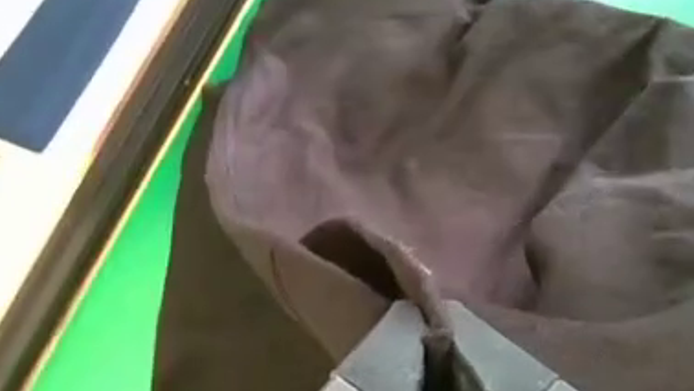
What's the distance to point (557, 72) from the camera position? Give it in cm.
Depth: 27.4 cm.
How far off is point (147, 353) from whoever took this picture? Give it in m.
I'd estimate 0.299 m.
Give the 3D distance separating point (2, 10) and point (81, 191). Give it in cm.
Just about 11.8 cm.
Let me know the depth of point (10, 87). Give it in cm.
The depth is 24.2 cm.
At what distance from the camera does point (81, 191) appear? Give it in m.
Around 0.315 m.
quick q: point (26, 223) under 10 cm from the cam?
no
